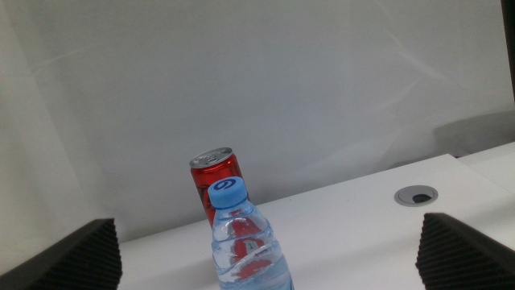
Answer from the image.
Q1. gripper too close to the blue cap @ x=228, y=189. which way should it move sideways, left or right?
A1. right

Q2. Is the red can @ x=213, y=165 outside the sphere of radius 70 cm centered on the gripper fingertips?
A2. no

